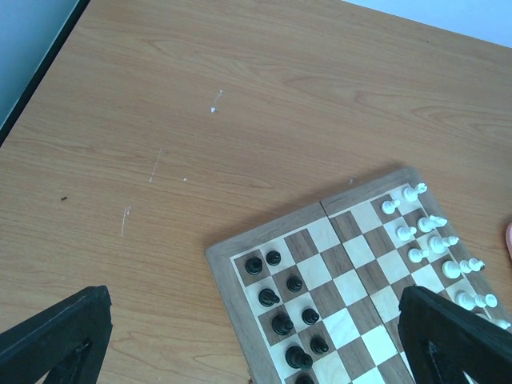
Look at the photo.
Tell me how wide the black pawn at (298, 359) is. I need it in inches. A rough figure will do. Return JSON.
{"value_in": 1}
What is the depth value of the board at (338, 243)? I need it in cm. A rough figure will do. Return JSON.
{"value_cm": 35}
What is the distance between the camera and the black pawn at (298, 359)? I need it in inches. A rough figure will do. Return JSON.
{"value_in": 11}
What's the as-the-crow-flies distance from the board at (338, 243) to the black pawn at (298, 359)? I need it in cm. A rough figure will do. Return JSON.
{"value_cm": 13}
